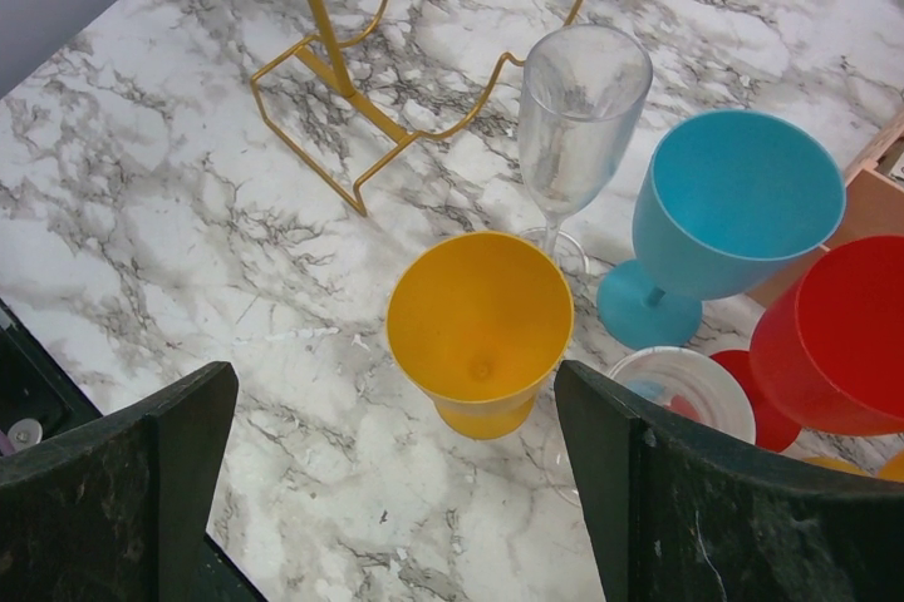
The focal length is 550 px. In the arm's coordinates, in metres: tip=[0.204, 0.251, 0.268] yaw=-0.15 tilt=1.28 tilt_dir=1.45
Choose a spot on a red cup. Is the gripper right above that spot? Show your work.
Red cup: pixel (846, 345)
Where the gripper would land: (453, 471)
Gap right in the picture ≈ 0.209 m
Gap up in the picture ≈ 0.045 m
Picture right, in the arm's axes = (cos(yaw), sin(yaw)) = (cos(-0.15), sin(-0.15)) = (0.989, -0.149)
Picture up, in the arm's axes = (-sin(yaw), cos(yaw)) = (0.149, 0.989)
Move = gap right × picture right + gap up × picture up = 0.209 × (0.989, -0.149) + 0.045 × (0.149, 0.989) = (0.213, 0.013) m
Target = tip + move = (0.204, 0.251) + (0.213, 0.013) = (0.417, 0.264) m
Length of the move = √(0.213² + 0.013²) = 0.213 m
Lined up (within 0.02 m)? 0.213 ≥ 0.02, so no
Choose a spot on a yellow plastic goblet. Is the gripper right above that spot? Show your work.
Yellow plastic goblet: pixel (481, 314)
Where the gripper would land: (453, 471)
Gap right in the picture ≈ 0.026 m
Gap up in the picture ≈ 0.078 m
Picture right, in the arm's axes = (cos(yaw), sin(yaw)) = (cos(-0.15), sin(-0.15)) = (0.989, -0.149)
Picture up, in the arm's axes = (-sin(yaw), cos(yaw)) = (0.149, 0.989)
Move = gap right × picture right + gap up × picture up = 0.026 × (0.989, -0.149) + 0.078 × (0.149, 0.989) = (0.037, 0.073) m
Target = tip + move = (0.204, 0.251) + (0.037, 0.073) = (0.241, 0.324) m
Length of the move = √(0.037² + 0.073²) = 0.082 m
Lined up (within 0.02 m)? 0.082 ≥ 0.02, so no
